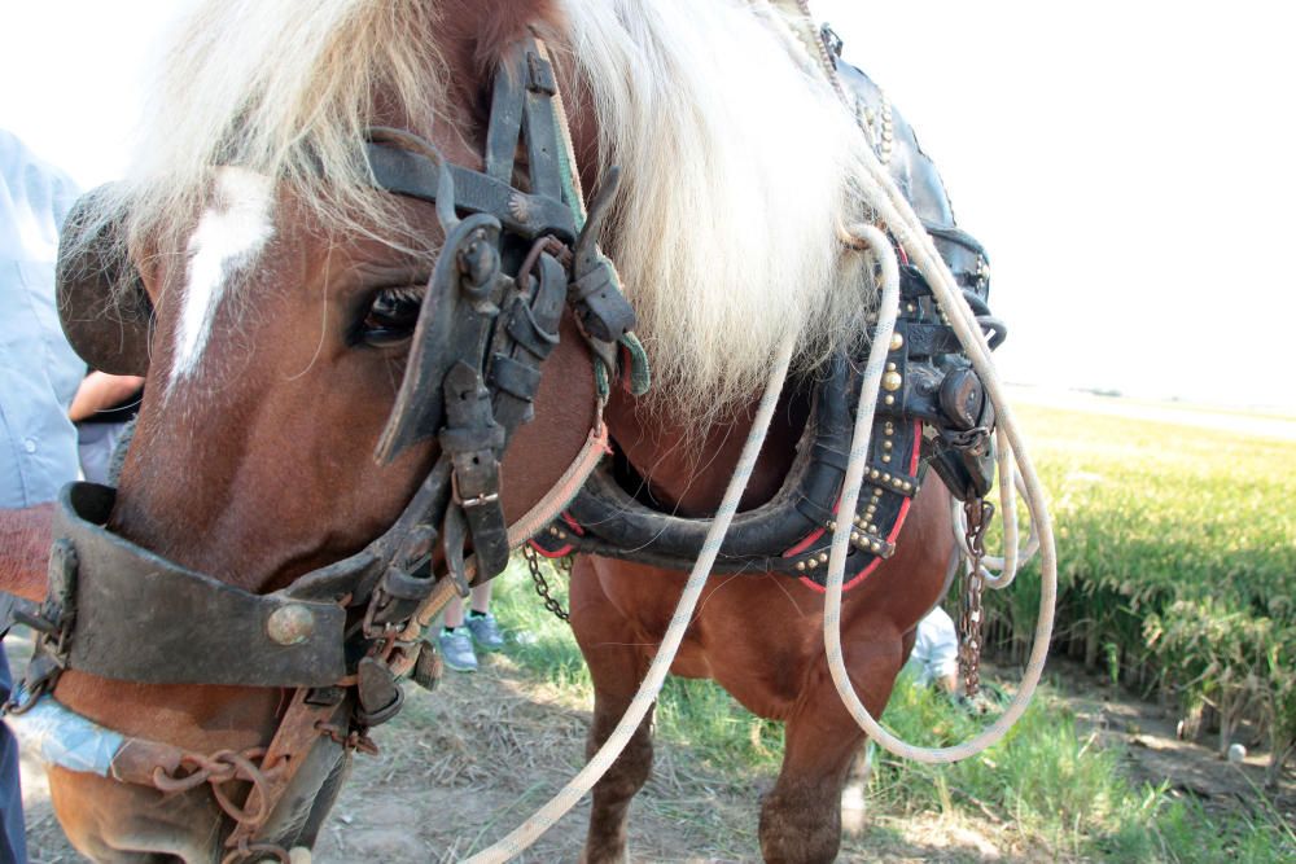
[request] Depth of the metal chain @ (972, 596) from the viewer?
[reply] The metal chain @ (972, 596) lies at roughly 1.404 meters from the camera.
